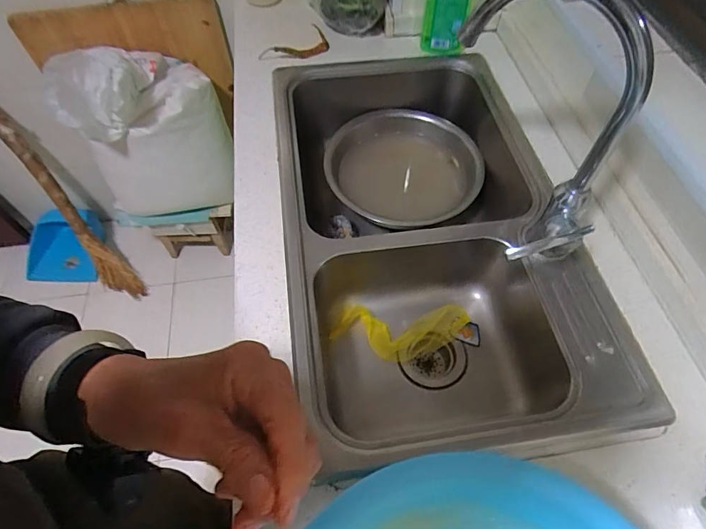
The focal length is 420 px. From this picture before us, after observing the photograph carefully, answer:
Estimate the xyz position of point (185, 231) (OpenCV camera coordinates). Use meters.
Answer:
(-0.553, -0.109, 1.405)

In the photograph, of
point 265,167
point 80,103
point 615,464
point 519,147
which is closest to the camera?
point 615,464

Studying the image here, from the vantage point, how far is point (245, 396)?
219 mm

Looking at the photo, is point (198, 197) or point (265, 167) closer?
point (265, 167)

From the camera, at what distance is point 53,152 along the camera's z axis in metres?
1.316

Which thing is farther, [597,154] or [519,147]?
[519,147]

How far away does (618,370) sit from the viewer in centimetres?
52.5

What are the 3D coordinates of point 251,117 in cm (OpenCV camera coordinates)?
(-19.0, -27.5, 80.0)

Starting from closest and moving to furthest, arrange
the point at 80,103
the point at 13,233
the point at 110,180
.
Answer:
the point at 80,103 < the point at 110,180 < the point at 13,233

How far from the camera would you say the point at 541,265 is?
612mm

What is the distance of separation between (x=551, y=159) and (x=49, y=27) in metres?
1.194

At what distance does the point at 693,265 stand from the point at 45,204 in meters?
1.794

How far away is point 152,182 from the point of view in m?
1.216

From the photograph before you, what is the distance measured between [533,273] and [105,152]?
1.121 m

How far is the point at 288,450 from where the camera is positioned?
204 mm

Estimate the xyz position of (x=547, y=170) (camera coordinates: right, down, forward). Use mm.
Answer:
(364, -177, 786)

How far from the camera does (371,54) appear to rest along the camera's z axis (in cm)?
87.2

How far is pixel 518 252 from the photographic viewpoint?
51.1cm

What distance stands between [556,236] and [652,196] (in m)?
0.194

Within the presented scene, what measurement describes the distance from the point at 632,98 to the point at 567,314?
280 millimetres

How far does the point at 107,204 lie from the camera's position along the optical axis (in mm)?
1510

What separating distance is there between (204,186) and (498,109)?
81.8cm

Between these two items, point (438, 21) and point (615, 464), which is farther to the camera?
point (438, 21)
